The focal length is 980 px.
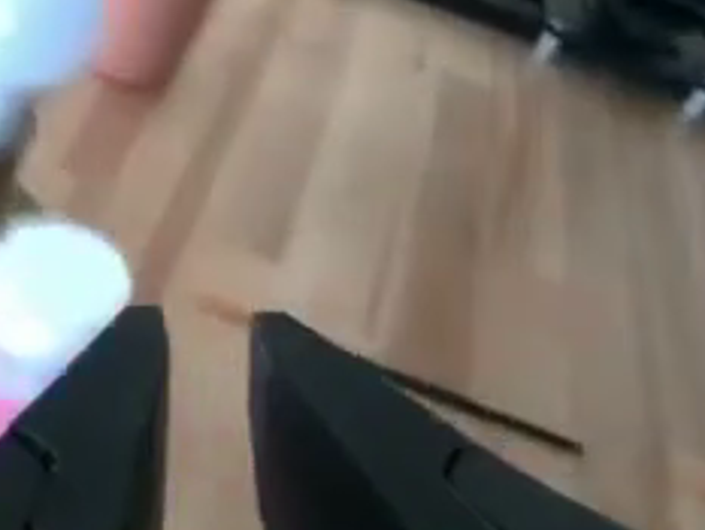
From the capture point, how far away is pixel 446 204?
54.0 centimetres

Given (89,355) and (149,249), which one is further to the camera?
(149,249)

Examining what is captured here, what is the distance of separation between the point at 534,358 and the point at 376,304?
0.074 m

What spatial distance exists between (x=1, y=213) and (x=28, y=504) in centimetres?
30.6

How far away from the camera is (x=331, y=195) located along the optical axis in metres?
0.507

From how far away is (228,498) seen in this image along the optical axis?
1.149 ft

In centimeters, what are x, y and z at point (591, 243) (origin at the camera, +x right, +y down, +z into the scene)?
(12.1, -1.2, 56.0)

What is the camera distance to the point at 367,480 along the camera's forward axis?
7.1 centimetres

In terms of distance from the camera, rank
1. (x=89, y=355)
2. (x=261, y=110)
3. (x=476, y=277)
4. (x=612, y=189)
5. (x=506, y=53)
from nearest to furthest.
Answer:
(x=89, y=355) → (x=476, y=277) → (x=261, y=110) → (x=612, y=189) → (x=506, y=53)

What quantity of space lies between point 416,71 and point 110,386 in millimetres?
576

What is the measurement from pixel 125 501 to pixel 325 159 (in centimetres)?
47.0

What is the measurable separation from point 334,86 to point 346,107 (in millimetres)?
21

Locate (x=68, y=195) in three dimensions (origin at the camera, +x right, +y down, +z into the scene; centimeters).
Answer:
(-12.9, -3.1, 43.1)

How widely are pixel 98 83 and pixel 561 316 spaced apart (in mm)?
259

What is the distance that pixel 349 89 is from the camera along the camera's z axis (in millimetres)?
591

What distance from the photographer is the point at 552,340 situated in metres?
0.487

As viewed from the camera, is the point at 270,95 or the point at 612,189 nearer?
the point at 270,95

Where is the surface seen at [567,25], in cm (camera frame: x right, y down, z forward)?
(14.1, -16.4, 70.8)

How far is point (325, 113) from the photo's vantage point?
0.561m

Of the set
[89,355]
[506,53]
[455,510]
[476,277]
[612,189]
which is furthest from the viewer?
[506,53]

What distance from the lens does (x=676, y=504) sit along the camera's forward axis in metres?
0.438

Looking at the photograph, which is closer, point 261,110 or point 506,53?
point 261,110

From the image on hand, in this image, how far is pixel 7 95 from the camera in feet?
0.959
